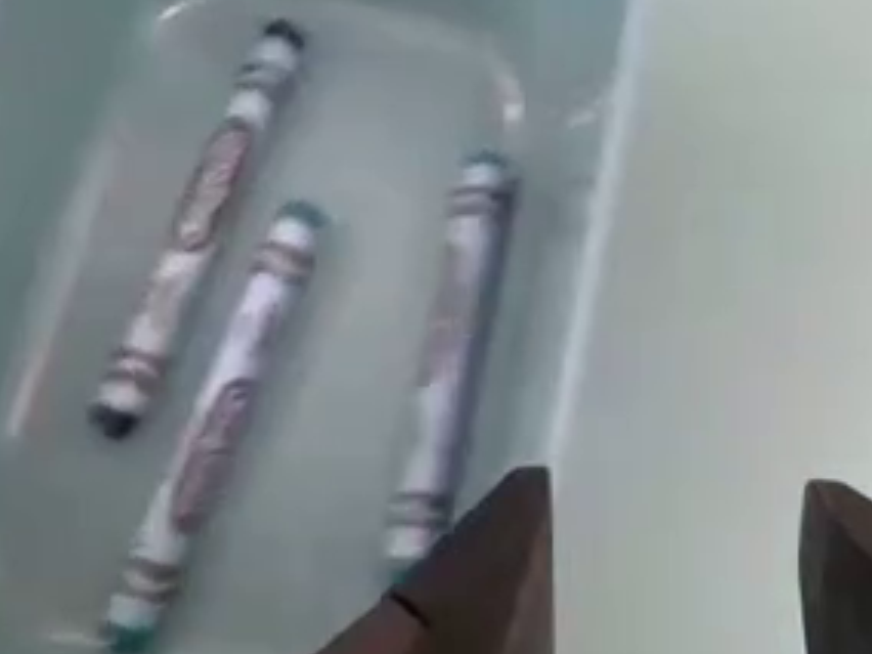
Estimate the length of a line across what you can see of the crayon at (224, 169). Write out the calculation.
Actual span ~ 8.8 cm
Endpoints: (107, 435), (288, 25)
Apparent span = sqrt((288 - 107)**2 + (435 - 25)**2) = 448 px
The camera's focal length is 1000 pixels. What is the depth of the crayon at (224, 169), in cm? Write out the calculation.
Depth = focal length * actual span / apparent span = 1000 * 8.8 / 448 = 19.6 cm
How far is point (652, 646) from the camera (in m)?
0.203
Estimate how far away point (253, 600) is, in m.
0.188
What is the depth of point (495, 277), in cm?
19.9
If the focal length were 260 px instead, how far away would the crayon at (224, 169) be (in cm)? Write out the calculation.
Depth = focal length * actual span / apparent span = 260 * 8.8 / 448 = 5.1 cm
